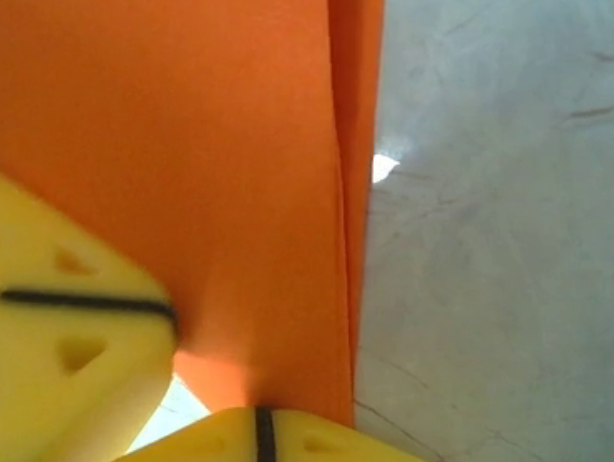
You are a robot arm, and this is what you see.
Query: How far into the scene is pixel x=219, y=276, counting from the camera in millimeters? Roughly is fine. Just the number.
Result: 80
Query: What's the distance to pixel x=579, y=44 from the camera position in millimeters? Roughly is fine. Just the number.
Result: 51
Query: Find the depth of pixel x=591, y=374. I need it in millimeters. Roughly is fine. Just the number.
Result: 65
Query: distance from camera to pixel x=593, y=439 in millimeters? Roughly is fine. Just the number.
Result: 68
